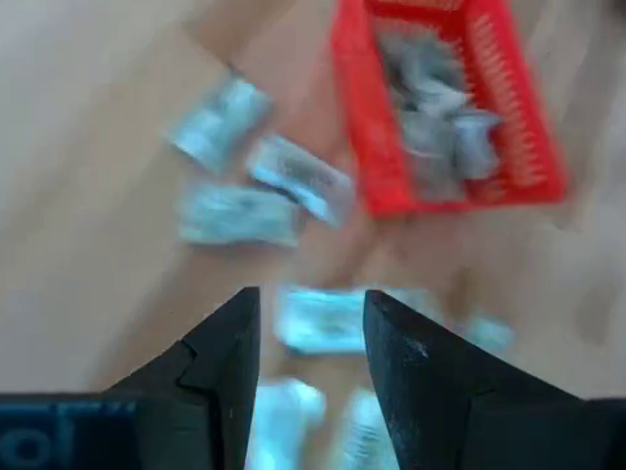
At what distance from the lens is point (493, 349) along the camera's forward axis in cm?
26.6

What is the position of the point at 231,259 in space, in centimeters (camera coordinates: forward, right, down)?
(21.8, -4.3, 1.3)

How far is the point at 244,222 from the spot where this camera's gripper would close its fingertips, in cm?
12.2

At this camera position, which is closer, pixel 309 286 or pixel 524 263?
pixel 309 286

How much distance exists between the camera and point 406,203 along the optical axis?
22.7 cm

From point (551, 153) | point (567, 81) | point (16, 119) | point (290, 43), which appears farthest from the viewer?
point (567, 81)

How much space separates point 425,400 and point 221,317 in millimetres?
41

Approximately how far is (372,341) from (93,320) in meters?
0.143

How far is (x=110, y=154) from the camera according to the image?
0.208 meters

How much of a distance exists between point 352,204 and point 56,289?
164mm

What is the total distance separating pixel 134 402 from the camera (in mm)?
34

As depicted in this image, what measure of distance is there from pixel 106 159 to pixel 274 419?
0.154 metres

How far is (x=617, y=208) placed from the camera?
0.360m

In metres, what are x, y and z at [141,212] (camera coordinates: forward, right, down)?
(0.206, -0.086, -0.012)

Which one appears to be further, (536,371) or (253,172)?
(536,371)

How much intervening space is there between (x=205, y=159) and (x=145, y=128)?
0.116ft

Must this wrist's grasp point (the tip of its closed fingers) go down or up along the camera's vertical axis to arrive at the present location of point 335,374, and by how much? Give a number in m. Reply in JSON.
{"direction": "down", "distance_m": 0.053}

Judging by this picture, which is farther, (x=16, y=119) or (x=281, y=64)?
(x=281, y=64)

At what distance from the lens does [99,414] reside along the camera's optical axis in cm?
3.4

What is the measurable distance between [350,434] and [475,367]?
16.9 cm

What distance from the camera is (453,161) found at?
28.1cm

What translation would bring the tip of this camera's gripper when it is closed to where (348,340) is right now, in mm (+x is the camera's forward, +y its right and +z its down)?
(110, 17, 34)

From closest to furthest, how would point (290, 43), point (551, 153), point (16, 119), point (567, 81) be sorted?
1. point (16, 119)
2. point (551, 153)
3. point (290, 43)
4. point (567, 81)

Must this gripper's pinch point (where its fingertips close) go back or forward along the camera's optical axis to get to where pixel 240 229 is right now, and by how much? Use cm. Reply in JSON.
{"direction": "forward", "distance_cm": 11.1}

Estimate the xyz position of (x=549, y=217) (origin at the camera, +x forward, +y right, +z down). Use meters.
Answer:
(0.325, 0.174, -0.013)

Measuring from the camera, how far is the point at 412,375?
0.078m

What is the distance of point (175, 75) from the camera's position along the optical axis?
23.4cm
